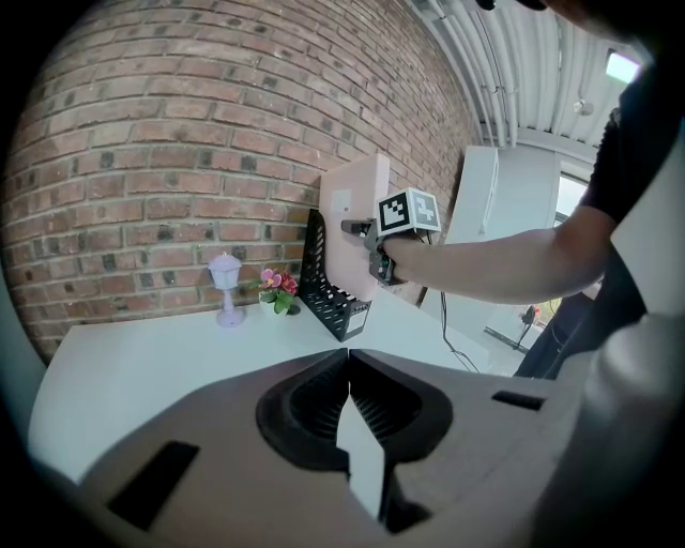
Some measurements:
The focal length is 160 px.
1. Depth reading at the spot at pixel x=304, y=201, in millimetres? No need to be exact. Just the number.
458
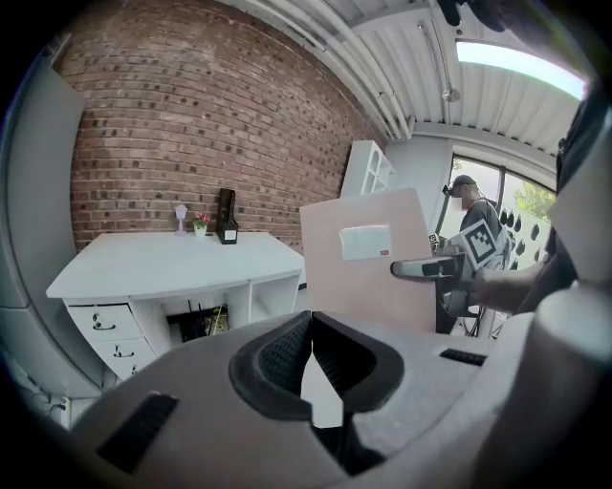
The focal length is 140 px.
2. Depth reading at the spot at pixel x=216, y=171, in millimetres? No need to be exact. Just the number.
793
